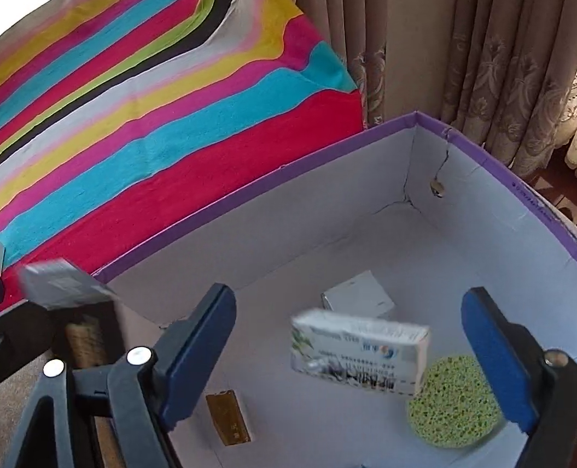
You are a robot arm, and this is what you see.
Need depth of the spot at pixel [576, 111] from the camera. (Unit: inches) Number only. -> 24.1
From the camera, how far is the spot at pixel [459, 433]? (Unit: inches) Number only. -> 7.7
depth of the spot at pixel [107, 241]
(Unit: inches) Number only. -> 9.3
Depth-wise, how much farther is the spot at pixel [319, 440] than the spot at pixel [123, 370]? (Unit: inches) Number only. -> 6.1
what is distance of the spot at pixel [439, 179] to the camera
(Unit: inches) Number only. -> 10.6
What's the depth to the spot at pixel [351, 224]? (Unit: inches) Number only. -> 12.7
